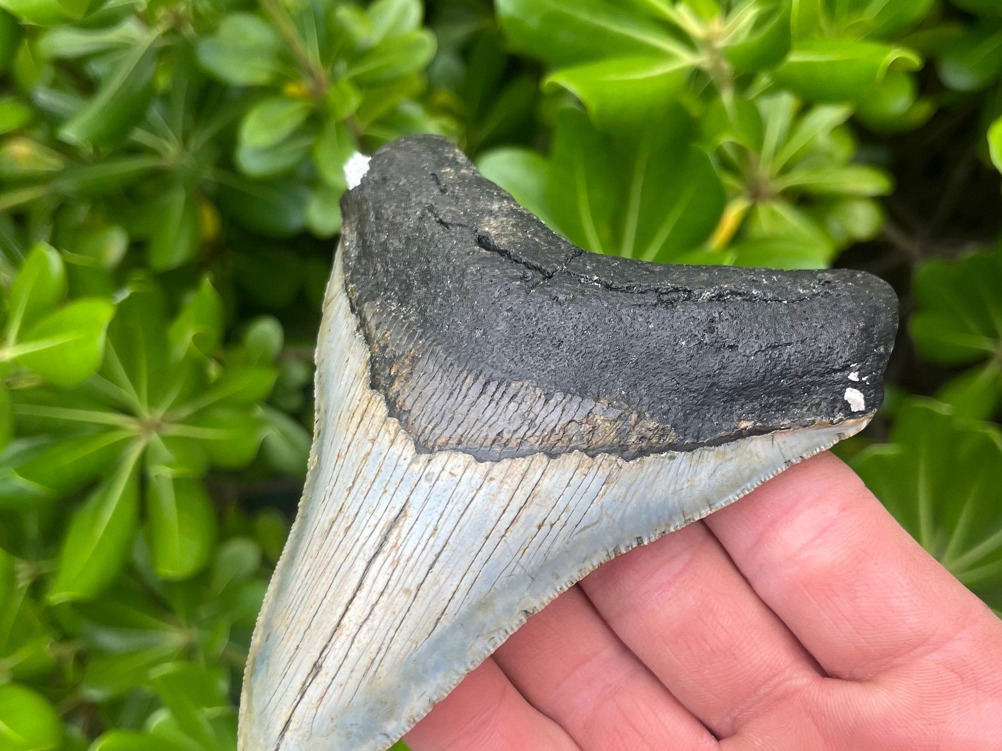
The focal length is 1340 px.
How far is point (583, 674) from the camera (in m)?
0.244
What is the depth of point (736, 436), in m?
0.215
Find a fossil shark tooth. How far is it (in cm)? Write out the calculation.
Location: (510, 441)
Edge pixels: (244, 683), (853, 272)
Apparent span = sqrt((853 - 244)^2 + (683 - 272)^2) = 735 px
Real span: about 11.8 cm
Distance = focal length * real span / apparent span = 1340 * 11.8 / 735 = 21.5 cm
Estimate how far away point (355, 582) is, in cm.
21.5
